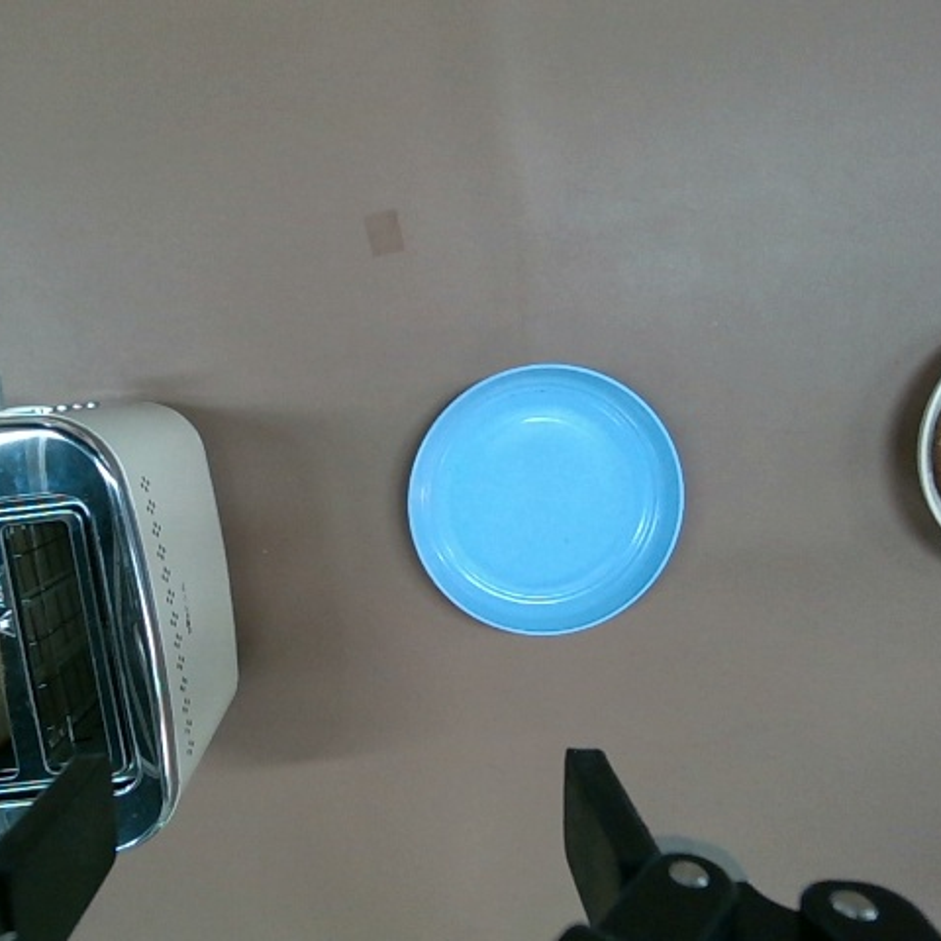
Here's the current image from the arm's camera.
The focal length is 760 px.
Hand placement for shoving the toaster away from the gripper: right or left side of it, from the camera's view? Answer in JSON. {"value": "right"}
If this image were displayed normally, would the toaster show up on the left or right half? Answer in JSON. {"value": "left"}
